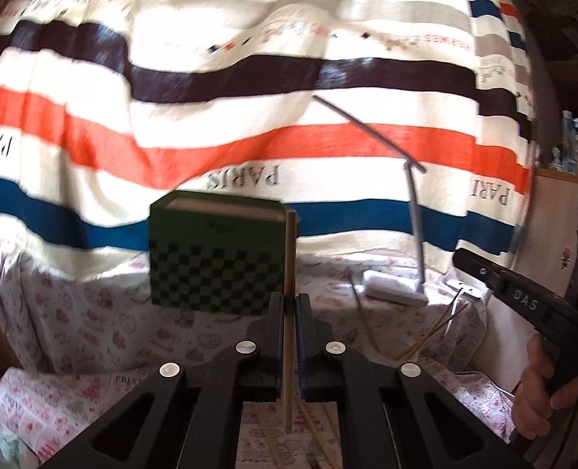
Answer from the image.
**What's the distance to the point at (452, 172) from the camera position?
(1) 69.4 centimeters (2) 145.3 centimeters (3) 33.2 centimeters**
(3) 33.2 centimeters

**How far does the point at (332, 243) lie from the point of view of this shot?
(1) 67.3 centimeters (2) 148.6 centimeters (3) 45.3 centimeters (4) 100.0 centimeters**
(3) 45.3 centimeters

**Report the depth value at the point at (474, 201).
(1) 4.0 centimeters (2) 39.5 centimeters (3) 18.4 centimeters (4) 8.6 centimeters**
(2) 39.5 centimeters

